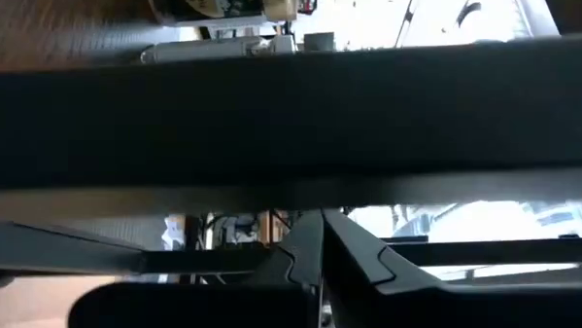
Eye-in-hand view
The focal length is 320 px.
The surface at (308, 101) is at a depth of 0.06 m.
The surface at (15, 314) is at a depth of 0.24 m.
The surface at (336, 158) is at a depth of 0.05 m.
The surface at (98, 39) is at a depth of 0.34 m.
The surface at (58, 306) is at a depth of 0.29 m.
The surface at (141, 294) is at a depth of 0.03 m.
